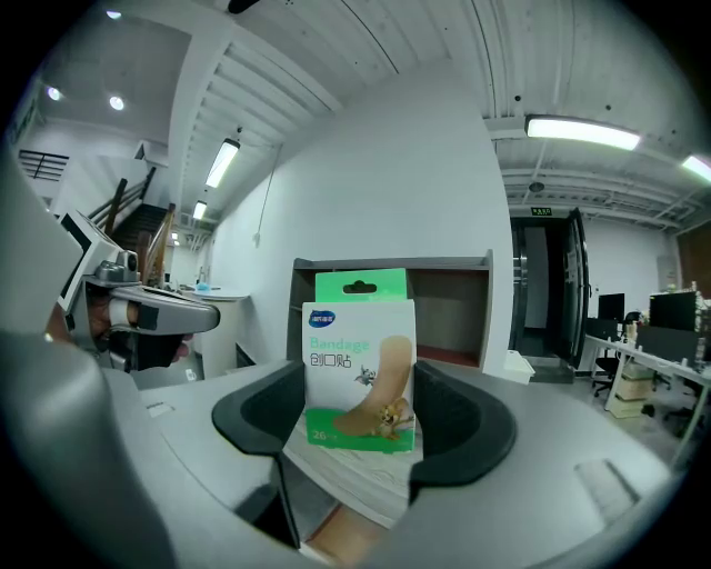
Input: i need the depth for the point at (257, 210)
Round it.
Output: 166cm
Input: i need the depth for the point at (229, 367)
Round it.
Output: 105cm
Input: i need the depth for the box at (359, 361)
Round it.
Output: 8cm
